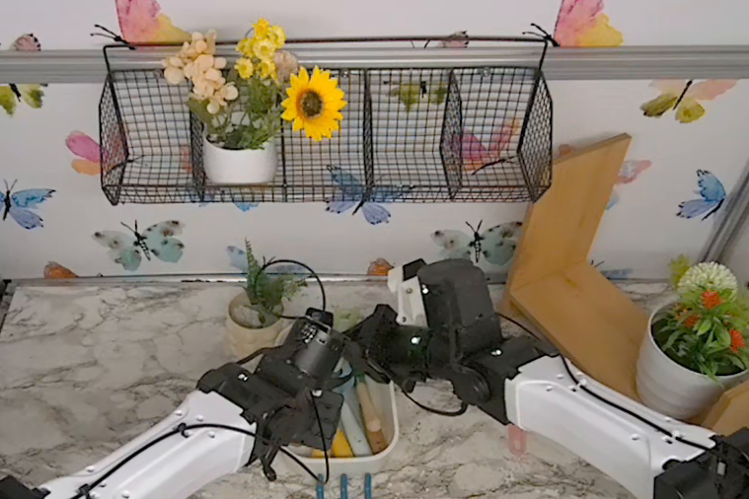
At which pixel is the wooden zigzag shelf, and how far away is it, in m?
(594, 319), 1.089 m
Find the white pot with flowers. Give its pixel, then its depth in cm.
(238, 100), 88.1 cm
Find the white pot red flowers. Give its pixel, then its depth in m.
(712, 333), 0.841 m
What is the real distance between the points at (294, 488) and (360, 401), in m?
0.15
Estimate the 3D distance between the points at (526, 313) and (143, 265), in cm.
62.5
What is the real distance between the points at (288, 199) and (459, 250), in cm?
38.7
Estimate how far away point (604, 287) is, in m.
1.15
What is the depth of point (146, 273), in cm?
125.5
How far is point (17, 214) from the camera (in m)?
1.17
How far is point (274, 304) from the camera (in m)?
1.11
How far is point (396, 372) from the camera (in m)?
0.82
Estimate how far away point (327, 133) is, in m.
0.83
